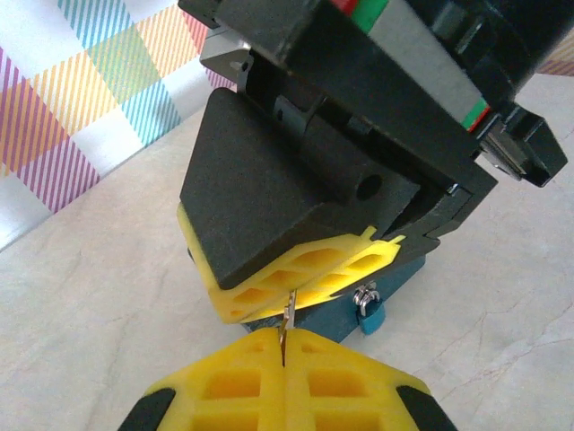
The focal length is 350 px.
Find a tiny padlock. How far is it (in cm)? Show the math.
Pixel: (368, 301)
Edge pixels: (356, 311), (383, 306)
Size in pixels = sqrt((383 - 356)^2 + (311 - 306)^2) = 27 px
Actual size ≈ 2.2 cm
Distance = focal length * actual size / size in pixels = 350 * 2.2 / 27 = 28.5 cm
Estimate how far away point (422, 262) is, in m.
0.32
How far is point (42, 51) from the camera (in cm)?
45.8
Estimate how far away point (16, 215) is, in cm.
49.2
